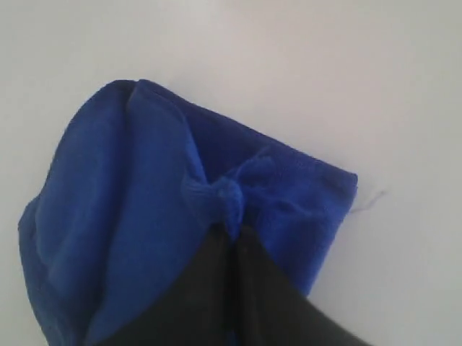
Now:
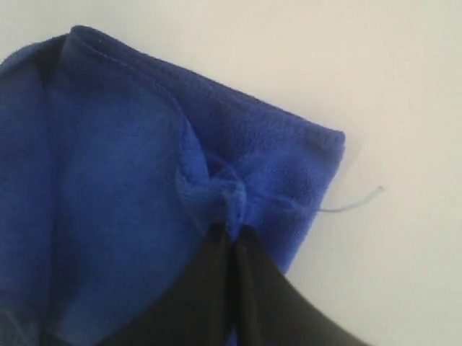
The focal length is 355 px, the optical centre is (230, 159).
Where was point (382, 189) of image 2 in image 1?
[410, 230]
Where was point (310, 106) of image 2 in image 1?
[353, 160]
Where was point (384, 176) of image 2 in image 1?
[412, 220]
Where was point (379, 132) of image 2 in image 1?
[408, 185]
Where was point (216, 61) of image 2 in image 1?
[276, 120]
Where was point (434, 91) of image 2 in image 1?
[452, 156]
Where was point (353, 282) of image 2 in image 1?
[385, 304]
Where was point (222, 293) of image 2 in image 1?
on the gripper
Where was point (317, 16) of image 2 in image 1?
[360, 93]
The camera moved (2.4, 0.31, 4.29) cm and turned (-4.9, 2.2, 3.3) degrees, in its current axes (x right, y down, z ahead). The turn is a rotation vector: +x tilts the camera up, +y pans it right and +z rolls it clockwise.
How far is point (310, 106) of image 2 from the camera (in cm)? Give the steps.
Same point in image 1: (353, 160)
Lens distortion: small
Corrected for the turn = (353, 160) rotated by (4.9, -2.2, -3.3) degrees = (337, 123)
Disparity in x = 337 - 310 = 27 px
Pixels from centre = 337 - 230 = 107 px
Depth = (focal length * move right - pixels from centre * move ahead) / disparity = (355 * 2.4 - 107 * 4.29) / 27 = (852 - 459.03) / 27 = 392.97 / 27 = 14.6 cm
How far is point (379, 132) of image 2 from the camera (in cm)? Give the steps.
Same point in image 1: (408, 185)
Lens distortion: small
Corrected for the turn = (408, 185) rotated by (4.9, -2.2, -3.3) degrees = (391, 145)
Disparity in y = 145 - 132 = 13 px
Pixels from centre = 145 - 159 = -14 px
Depth = (focal length * move down - pixels from centre * move ahead) / disparity = (355 * 0.31 - (-14) * 4.29) / 13 = (110.05 - (-60.06)) / 13 = 170.11 / 13 = 13.1 cm
